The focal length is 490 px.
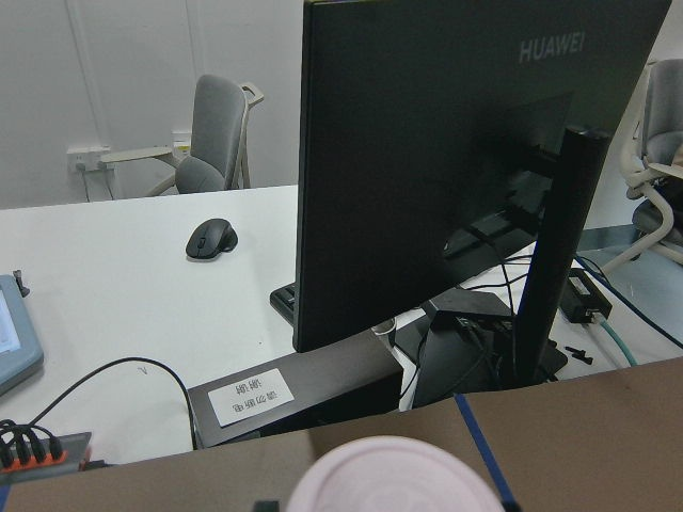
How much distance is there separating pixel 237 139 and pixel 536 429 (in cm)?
87.9

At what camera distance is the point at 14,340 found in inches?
24.85

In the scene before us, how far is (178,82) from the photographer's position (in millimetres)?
2063

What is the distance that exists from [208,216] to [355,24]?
0.701 meters

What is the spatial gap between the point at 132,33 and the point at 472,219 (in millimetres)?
1879

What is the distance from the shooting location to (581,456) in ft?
1.435

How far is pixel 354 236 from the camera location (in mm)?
429

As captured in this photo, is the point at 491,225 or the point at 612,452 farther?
the point at 491,225

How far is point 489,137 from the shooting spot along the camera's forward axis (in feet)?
1.519

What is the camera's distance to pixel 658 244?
1664 millimetres

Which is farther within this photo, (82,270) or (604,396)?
(82,270)

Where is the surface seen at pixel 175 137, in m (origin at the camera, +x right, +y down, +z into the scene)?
(-0.741, -0.520, 2.186)

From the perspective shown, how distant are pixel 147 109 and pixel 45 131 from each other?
419 millimetres

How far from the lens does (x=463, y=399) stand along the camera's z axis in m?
0.477

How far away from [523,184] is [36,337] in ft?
2.069

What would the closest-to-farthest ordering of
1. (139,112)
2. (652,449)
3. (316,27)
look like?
(316,27), (652,449), (139,112)

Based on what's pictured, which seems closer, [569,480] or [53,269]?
[569,480]

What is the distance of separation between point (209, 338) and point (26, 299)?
0.303 metres

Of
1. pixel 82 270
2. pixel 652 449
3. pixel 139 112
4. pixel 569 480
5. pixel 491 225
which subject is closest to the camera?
pixel 569 480

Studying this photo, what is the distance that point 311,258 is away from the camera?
415 mm

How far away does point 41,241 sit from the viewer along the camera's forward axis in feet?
2.858

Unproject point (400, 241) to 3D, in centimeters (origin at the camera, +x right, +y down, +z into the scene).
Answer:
(5.5, -1.2, 47.0)

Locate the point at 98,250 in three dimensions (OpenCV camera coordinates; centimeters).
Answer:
(-42.3, -0.7, 85.5)
